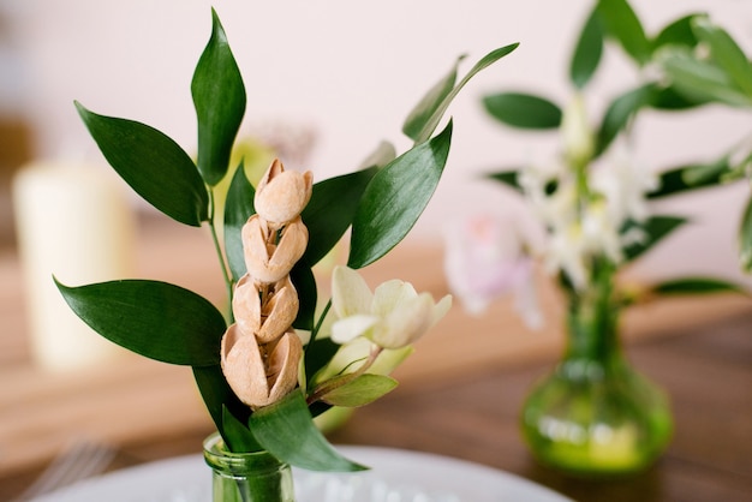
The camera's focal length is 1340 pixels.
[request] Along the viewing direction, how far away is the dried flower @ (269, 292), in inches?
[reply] 18.9 in
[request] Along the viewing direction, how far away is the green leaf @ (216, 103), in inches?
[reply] 19.7 in
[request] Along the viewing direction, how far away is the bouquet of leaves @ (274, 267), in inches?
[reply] 18.3 in
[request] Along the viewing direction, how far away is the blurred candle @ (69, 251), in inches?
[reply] 44.3 in
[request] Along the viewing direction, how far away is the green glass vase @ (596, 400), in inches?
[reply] 31.4 in
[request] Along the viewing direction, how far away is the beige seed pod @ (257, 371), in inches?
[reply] 18.6 in
